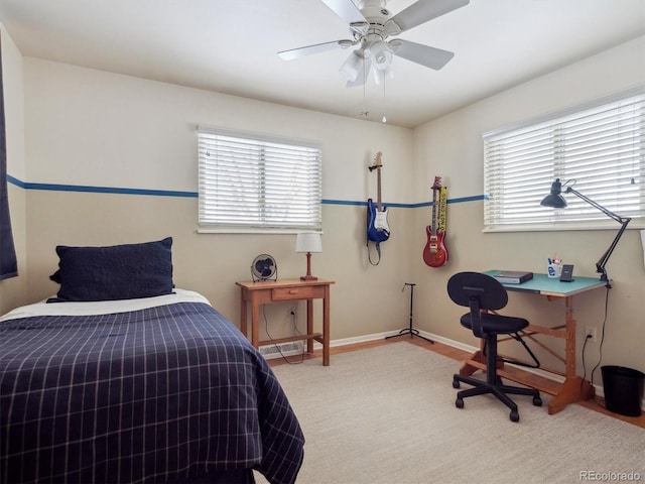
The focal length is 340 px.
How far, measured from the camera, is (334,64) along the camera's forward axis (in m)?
2.56

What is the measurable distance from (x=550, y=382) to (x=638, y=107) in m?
2.02

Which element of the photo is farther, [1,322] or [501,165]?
[501,165]

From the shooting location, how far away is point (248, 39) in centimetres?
227

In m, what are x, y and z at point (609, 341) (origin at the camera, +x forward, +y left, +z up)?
(2.39, -2.01, -0.70)

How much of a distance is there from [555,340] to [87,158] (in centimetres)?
392

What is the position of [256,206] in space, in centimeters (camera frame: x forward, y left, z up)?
(324, 63, 34)

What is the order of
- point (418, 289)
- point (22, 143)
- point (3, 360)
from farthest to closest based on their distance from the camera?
point (418, 289) > point (22, 143) > point (3, 360)

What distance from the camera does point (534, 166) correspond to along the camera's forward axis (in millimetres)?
2877

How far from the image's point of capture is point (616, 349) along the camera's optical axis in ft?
7.73

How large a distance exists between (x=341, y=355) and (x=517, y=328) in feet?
5.31

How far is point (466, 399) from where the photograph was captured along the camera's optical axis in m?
2.34

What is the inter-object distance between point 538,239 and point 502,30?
1.60 meters

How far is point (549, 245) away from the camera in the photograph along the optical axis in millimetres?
2729

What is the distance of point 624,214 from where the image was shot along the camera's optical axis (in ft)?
7.66

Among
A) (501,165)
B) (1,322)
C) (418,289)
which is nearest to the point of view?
(1,322)

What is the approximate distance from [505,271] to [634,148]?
1.18 metres

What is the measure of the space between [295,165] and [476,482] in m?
2.80

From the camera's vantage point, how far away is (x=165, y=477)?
3.49ft

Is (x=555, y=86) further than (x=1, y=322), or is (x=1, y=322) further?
(x=555, y=86)

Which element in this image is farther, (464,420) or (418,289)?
(418,289)

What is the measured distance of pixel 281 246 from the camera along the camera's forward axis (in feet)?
11.0

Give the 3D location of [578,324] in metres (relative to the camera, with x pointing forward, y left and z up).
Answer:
(2.54, -1.91, -0.61)
